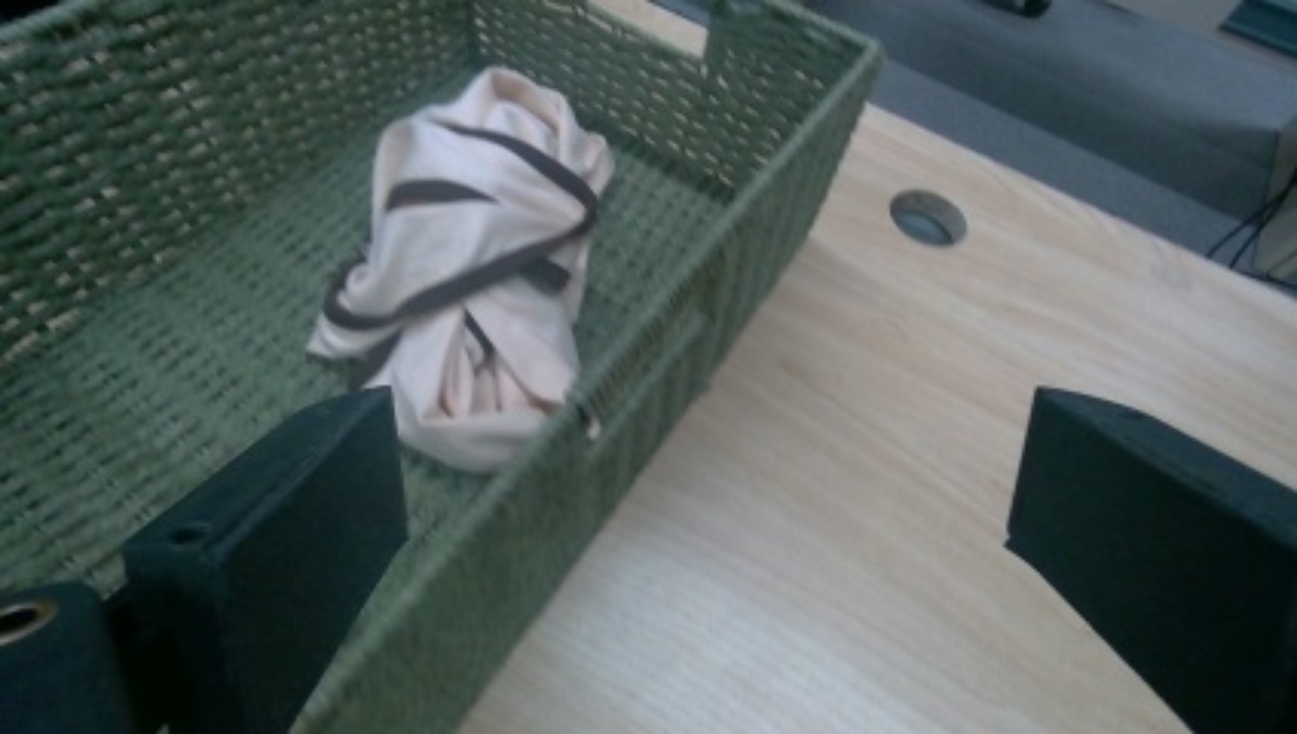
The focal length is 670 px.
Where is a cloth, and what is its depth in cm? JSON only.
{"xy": [451, 307], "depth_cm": 27.8}
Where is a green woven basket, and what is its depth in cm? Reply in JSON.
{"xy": [200, 111], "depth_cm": 30.4}
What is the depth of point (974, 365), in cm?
35.5
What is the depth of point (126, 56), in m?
0.268
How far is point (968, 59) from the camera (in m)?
1.692
